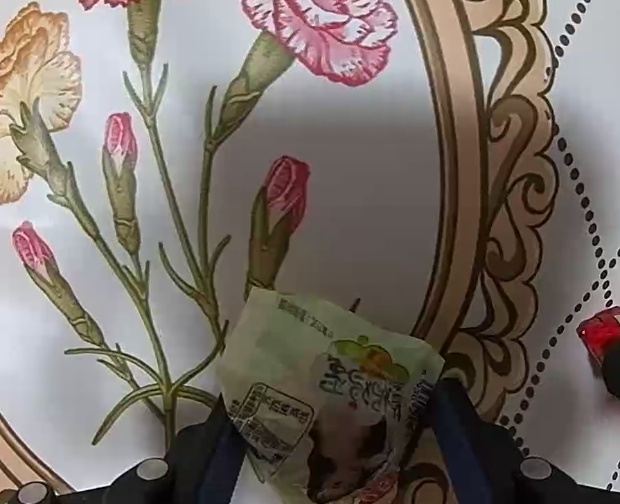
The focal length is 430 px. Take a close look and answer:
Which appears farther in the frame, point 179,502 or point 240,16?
point 240,16

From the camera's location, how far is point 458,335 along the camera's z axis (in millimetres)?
109

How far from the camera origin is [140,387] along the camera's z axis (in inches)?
3.78

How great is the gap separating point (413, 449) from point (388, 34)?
0.109 meters

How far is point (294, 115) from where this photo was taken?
0.316 feet

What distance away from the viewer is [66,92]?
0.290 ft

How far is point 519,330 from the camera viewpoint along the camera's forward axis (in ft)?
0.370

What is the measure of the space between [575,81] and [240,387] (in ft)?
0.390

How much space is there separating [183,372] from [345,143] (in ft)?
0.220

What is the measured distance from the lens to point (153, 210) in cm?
9.4

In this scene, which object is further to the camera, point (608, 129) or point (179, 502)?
point (608, 129)

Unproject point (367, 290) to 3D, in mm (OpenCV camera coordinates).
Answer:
(14, 9, 103)

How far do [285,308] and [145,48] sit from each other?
0.236 feet

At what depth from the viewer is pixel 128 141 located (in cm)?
9.1

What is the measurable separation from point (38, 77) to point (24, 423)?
0.300 ft

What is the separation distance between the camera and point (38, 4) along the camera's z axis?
0.278 ft

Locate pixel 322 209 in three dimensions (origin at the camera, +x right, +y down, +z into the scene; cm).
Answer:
(0.3, -1.0, 10.0)

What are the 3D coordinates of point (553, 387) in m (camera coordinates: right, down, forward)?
(0.078, 0.043, 0.116)

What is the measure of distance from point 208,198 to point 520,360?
0.325 feet

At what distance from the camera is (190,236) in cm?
9.6
